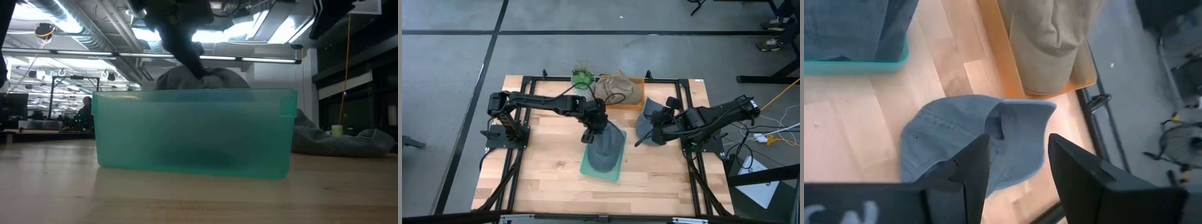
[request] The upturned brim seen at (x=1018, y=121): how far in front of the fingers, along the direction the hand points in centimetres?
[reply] 23.0 cm
